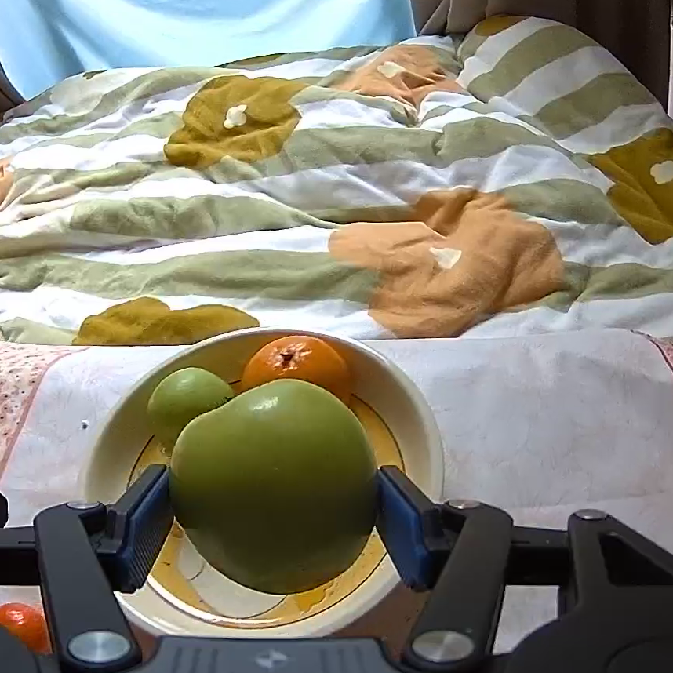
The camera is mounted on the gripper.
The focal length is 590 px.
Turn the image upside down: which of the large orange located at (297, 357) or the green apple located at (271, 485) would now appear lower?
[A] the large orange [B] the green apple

[A]

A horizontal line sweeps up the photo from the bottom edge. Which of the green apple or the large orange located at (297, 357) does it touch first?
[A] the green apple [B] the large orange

[A]

